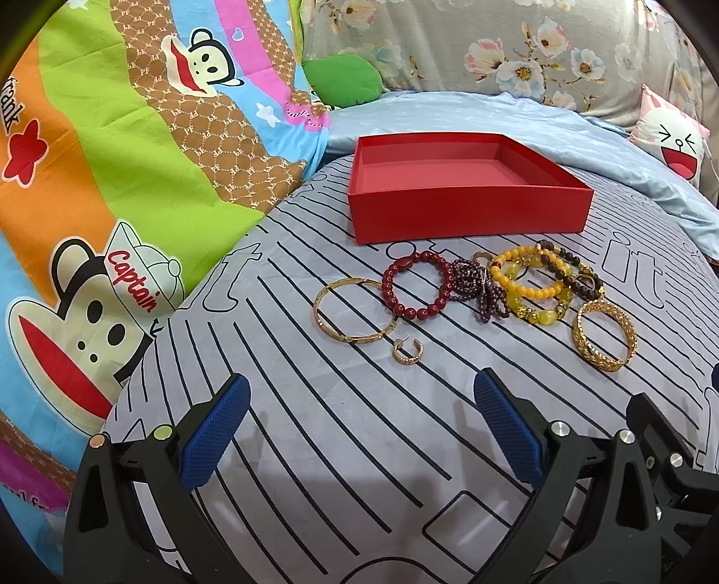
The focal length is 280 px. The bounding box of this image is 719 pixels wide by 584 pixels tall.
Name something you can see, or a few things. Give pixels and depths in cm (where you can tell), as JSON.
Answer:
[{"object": "thin gold bangle", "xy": [356, 310]}, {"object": "small gold hoop earring", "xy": [407, 351]}, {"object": "red bead bracelet", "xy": [419, 285]}, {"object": "bright cartoon monkey blanket", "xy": [113, 188]}, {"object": "purple bead strand", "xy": [480, 292]}, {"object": "empty red box", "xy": [468, 211], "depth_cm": 21.3}]

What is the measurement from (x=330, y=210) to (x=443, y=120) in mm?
412

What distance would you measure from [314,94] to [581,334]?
3.026 ft

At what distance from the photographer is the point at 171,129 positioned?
0.869 feet

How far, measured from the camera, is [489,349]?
0.493ft

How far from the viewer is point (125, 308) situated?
0.212 meters

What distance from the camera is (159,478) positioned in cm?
4.4

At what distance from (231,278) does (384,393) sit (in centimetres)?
17.4

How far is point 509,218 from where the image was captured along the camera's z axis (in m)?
0.214

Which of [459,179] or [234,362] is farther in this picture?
[459,179]

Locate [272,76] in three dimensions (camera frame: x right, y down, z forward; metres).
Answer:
(-0.208, -0.513, 0.487)

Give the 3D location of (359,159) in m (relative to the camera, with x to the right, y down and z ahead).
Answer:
(0.000, -0.184, 0.355)

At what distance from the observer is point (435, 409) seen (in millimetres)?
130

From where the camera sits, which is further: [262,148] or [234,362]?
[262,148]

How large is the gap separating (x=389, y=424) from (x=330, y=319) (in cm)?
8.4

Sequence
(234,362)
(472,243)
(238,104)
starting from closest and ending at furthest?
(234,362) → (472,243) → (238,104)

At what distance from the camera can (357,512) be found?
9.6 centimetres

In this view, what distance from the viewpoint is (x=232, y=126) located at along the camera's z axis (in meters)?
0.354
